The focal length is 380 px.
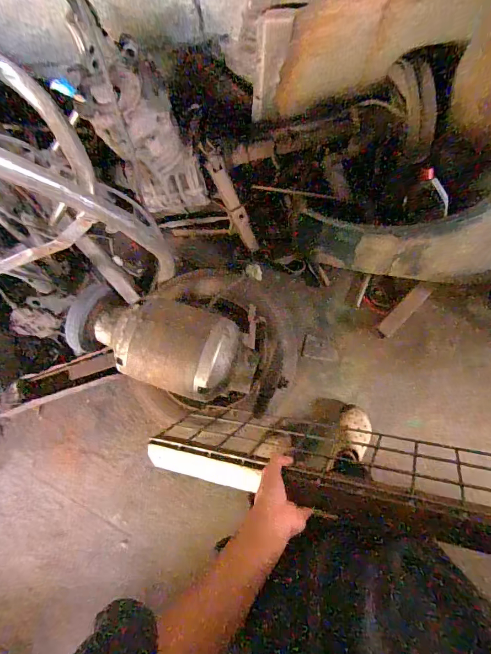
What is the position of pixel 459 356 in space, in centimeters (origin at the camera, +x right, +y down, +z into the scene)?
(65.9, 9.1, 115.8)

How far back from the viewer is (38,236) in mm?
1021

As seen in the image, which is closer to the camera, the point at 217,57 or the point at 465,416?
the point at 217,57

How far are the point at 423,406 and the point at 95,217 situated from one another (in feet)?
3.542

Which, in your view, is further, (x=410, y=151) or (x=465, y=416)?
(x=465, y=416)

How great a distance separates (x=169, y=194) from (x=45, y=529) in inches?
47.45

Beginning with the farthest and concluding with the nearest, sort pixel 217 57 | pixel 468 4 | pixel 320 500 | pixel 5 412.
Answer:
pixel 5 412
pixel 217 57
pixel 468 4
pixel 320 500

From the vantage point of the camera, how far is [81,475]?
4.192ft

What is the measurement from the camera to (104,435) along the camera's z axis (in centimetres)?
126.7

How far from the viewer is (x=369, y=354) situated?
1214 millimetres

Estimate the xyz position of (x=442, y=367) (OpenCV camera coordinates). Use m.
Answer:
(0.610, 0.126, 1.169)

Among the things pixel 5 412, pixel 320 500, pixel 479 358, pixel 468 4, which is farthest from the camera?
pixel 5 412

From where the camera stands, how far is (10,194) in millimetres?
920

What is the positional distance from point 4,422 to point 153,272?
28.83 inches

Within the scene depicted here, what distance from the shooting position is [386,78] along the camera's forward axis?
985 millimetres

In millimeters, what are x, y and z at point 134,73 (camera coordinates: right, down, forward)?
(-226, -517, 766)

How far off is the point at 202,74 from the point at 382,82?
0.483 meters

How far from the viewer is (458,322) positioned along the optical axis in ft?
3.736

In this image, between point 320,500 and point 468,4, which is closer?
point 320,500

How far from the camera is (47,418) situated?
1293 mm

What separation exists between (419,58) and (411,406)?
3.151 feet

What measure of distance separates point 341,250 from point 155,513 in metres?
1.036

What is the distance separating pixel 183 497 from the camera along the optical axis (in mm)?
1201
